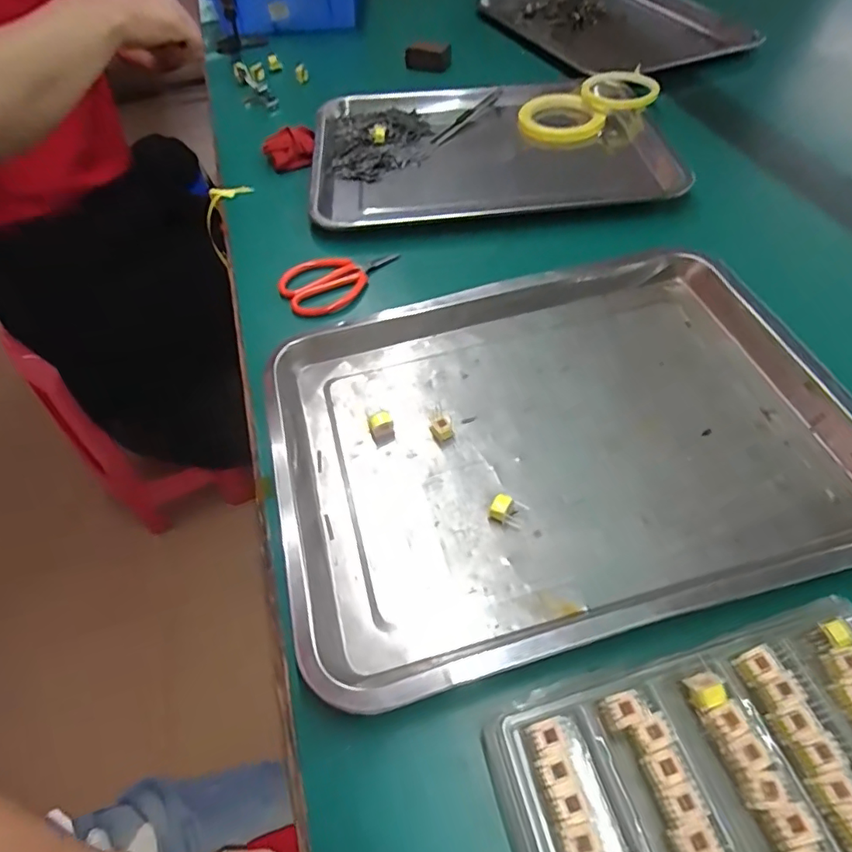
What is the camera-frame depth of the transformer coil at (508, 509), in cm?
34.3
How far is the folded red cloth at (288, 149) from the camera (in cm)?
63.2
